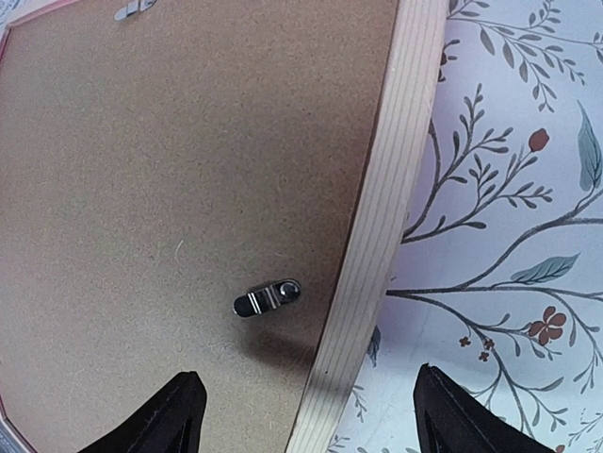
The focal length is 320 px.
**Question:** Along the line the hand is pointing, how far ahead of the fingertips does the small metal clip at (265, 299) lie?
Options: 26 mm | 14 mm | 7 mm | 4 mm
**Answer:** 26 mm

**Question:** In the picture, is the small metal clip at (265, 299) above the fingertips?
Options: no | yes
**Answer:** yes

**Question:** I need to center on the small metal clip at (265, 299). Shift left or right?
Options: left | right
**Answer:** left

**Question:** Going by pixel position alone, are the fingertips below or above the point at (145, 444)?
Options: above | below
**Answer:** above

